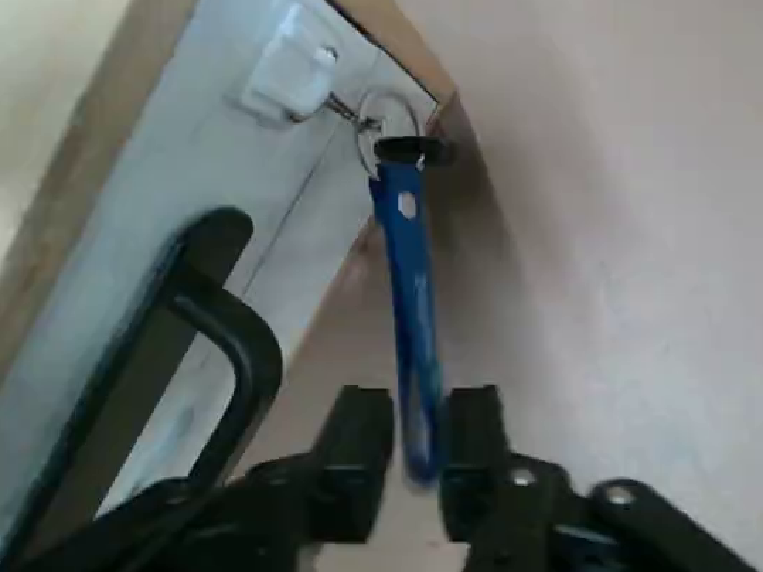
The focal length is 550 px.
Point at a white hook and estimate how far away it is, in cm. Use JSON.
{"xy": [295, 74], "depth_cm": 11.9}
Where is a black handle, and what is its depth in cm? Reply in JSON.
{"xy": [210, 324], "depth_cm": 12.8}
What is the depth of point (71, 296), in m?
0.102
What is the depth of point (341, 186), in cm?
20.3
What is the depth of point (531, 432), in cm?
28.6
